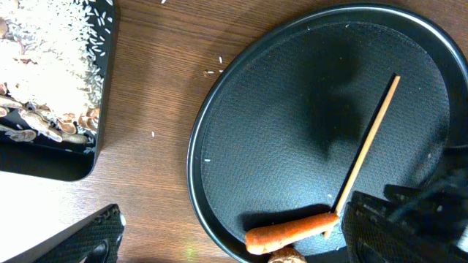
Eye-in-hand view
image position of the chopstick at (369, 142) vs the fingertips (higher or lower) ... Higher.
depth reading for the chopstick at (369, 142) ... 0.304 meters.
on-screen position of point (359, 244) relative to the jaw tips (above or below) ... Below.
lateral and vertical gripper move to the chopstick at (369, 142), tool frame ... Right by 0.174 meters, down by 0.074 meters.
